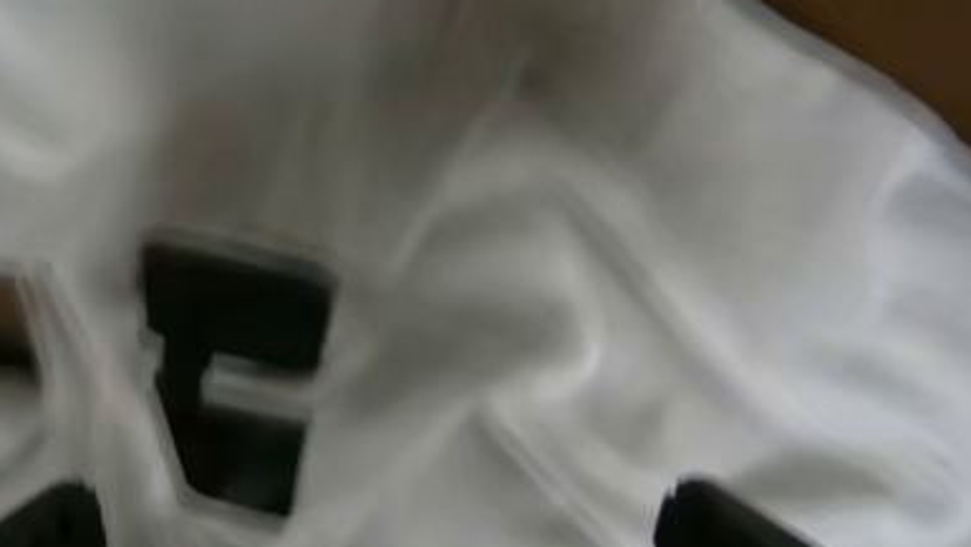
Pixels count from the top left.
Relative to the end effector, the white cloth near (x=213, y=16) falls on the left.
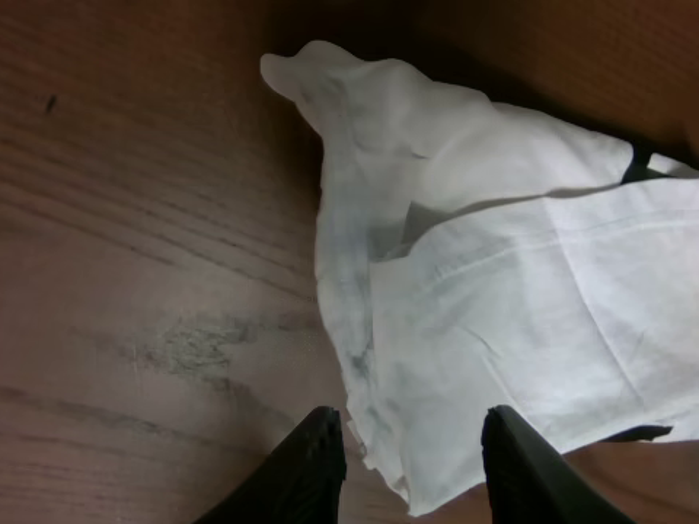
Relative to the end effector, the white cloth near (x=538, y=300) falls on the right.
